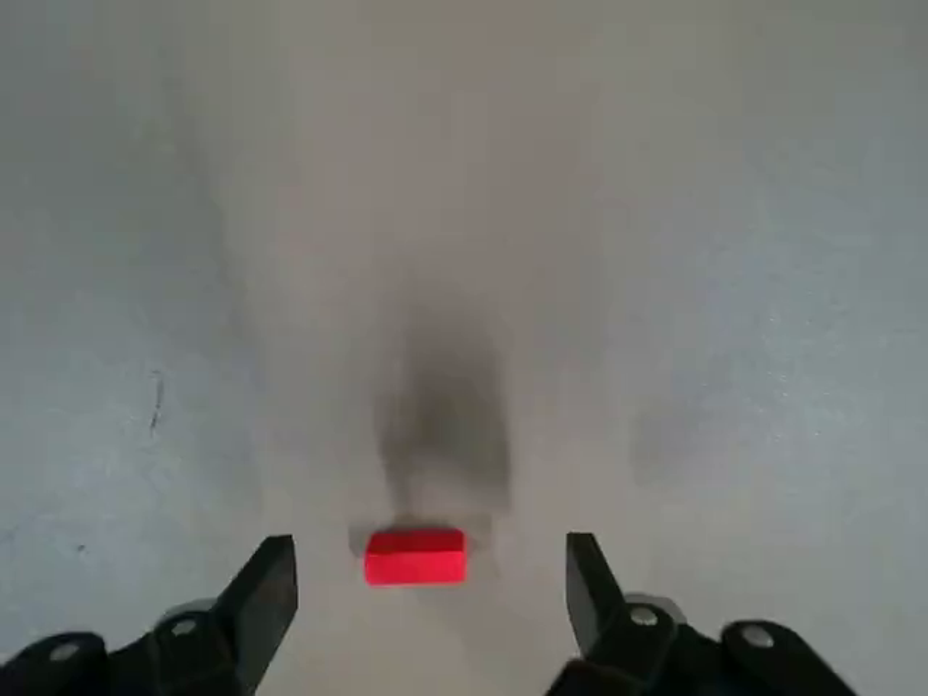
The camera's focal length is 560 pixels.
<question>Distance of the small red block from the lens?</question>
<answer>17.4 cm</answer>
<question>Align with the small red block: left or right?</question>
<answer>left</answer>
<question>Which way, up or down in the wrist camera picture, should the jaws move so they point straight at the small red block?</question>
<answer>down</answer>
